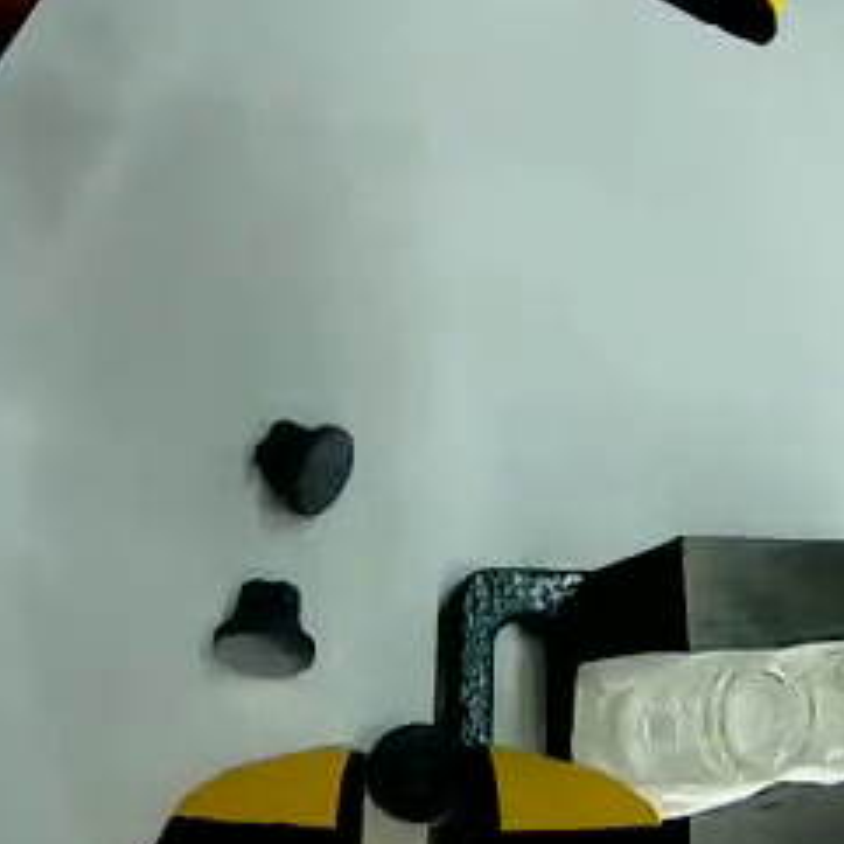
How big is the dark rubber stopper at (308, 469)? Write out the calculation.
True size ≈ 1.9 cm
Edge pixels: (257, 469), (351, 469)
Size in pixels = 351 − 257 = 94 px
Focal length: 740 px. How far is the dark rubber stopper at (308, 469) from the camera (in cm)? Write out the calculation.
Distance from the camera = focal length × true size / size in pixels = 740 × 1.9 / 94 = 15.0 cm
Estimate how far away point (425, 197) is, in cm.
19.5
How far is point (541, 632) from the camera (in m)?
0.14
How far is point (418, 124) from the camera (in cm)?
20.9
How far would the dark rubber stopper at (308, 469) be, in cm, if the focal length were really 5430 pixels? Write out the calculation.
Distance from the camera = focal length × true size / size in pixels = 5430 × 1.9 / 94 = 109.8 cm
